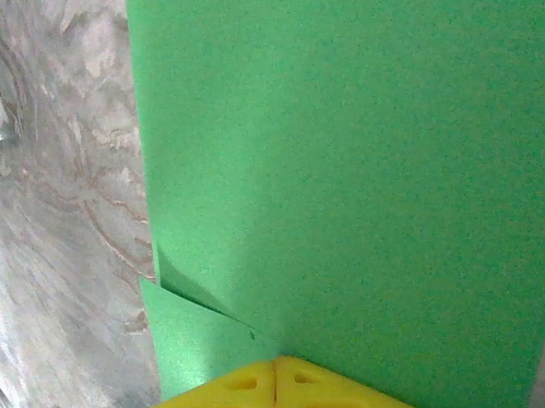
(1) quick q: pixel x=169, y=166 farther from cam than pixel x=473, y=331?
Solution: yes
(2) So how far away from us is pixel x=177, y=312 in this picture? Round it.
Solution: 12 centimeters
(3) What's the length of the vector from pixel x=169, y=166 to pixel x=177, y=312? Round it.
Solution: 4 centimeters
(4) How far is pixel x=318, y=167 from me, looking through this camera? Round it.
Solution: 7 centimeters
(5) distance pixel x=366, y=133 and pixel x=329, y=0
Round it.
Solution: 2 centimeters
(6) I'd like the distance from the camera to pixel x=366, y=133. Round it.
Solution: 7 centimeters
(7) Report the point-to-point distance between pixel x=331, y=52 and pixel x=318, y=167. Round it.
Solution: 2 centimeters
